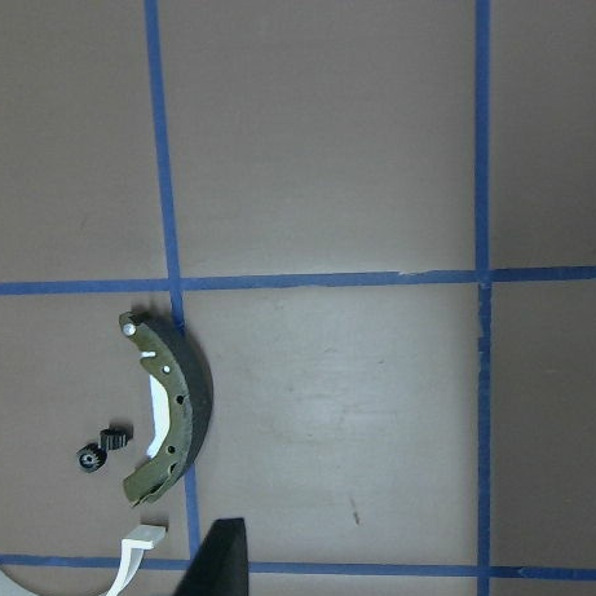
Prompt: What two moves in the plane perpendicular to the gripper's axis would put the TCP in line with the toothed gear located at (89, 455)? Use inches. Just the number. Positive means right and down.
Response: -10.0, 3.9

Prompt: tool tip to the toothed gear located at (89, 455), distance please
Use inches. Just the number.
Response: 16.7

